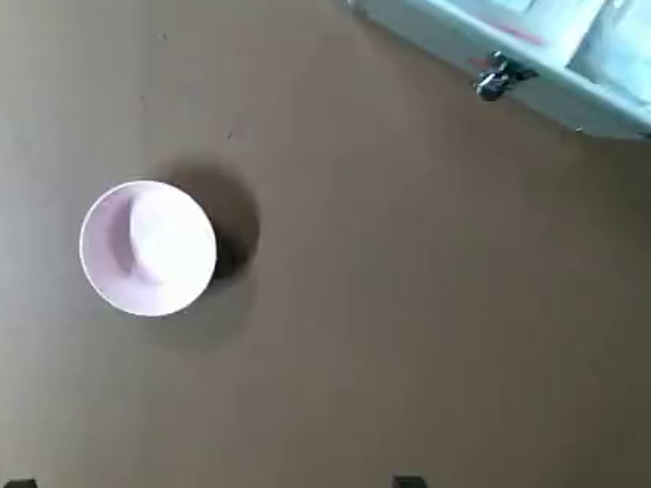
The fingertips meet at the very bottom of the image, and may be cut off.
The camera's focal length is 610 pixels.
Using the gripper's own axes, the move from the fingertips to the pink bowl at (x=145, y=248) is nine centimetres left, three centimetres up and forty-two centimetres forward.
